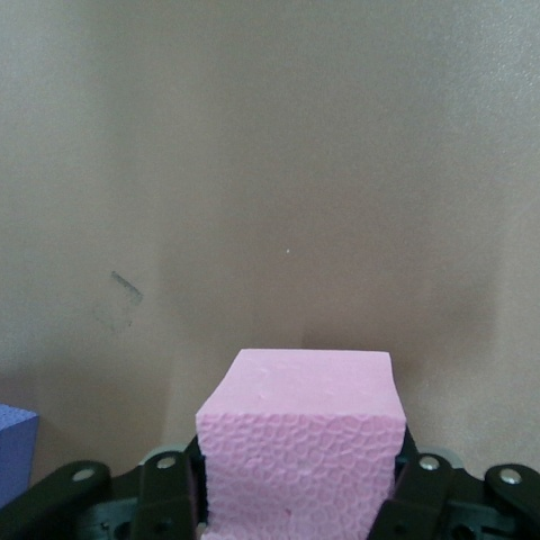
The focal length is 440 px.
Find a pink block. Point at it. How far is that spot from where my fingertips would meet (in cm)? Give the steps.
Where the fingertips would meet: at (309, 439), depth ~ 16.4 cm
Pink block: at (302, 428), depth ~ 12.5 cm
Forward = object depth - fingertip depth = 12.5 - 16.4 = -3.9 cm
Right of the fingertips ~ 0.0 cm
Down from the fingertips ~ -1.8 cm
Distance = sqrt(forward**2 + right**2 + down**2) = sqrt((-3.9)**2 + 0.0**2 + (-1.8)**2) = 4.3 cm
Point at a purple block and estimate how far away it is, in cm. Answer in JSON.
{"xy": [3, 430], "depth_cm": 19.6}
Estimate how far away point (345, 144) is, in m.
0.185
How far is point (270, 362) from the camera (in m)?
0.157
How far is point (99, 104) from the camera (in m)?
0.206
